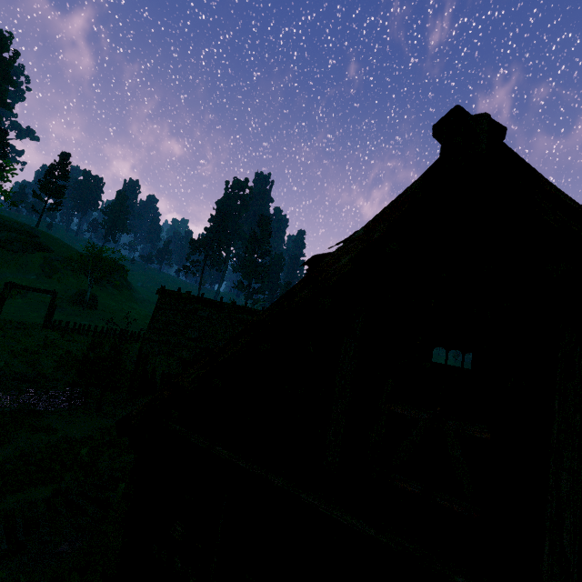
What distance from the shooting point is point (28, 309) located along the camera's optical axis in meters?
36.7

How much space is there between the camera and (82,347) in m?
27.8

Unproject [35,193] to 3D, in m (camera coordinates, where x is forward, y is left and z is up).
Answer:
(55.09, 48.47, 18.51)

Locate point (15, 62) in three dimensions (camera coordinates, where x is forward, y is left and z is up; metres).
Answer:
(64.81, 61.47, 50.94)

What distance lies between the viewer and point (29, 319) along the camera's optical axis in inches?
1232

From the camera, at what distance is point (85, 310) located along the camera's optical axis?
4369cm

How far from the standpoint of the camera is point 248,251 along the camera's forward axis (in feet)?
253

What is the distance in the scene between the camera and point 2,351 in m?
22.2

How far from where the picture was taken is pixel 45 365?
22.8 meters

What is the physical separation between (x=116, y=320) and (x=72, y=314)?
6.10 m

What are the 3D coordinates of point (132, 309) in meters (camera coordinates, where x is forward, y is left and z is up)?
(55.28, 30.15, -3.54)

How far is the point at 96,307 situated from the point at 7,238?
18.9 meters

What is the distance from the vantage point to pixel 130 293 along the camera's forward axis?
6288 centimetres

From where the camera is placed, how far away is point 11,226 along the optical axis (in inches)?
1948
